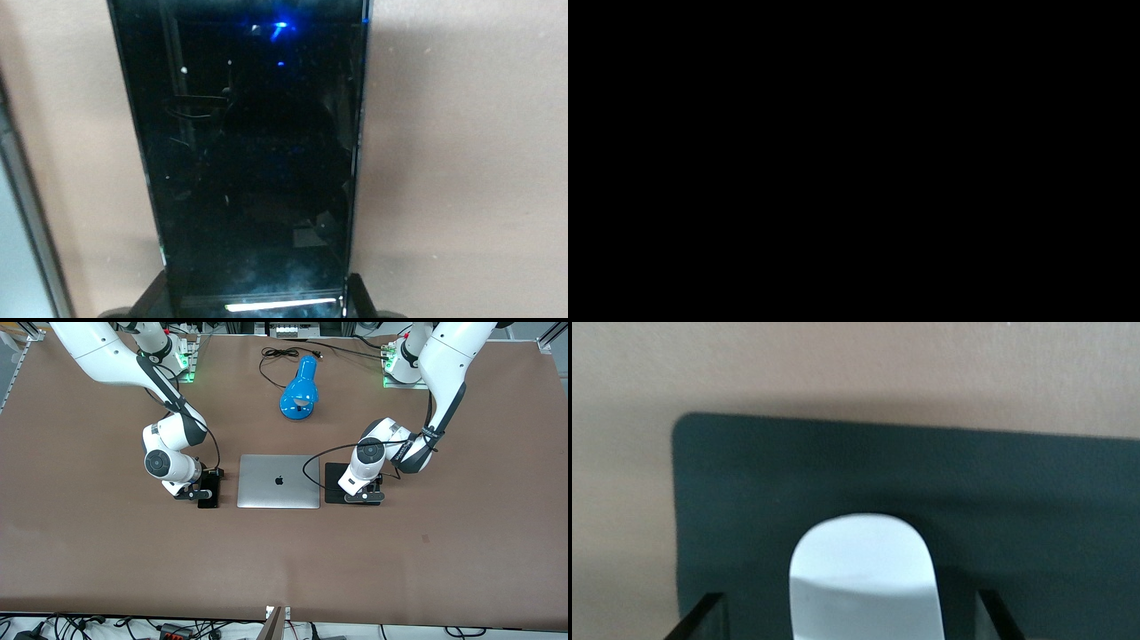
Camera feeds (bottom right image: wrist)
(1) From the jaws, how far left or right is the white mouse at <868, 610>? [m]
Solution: 0.006m right
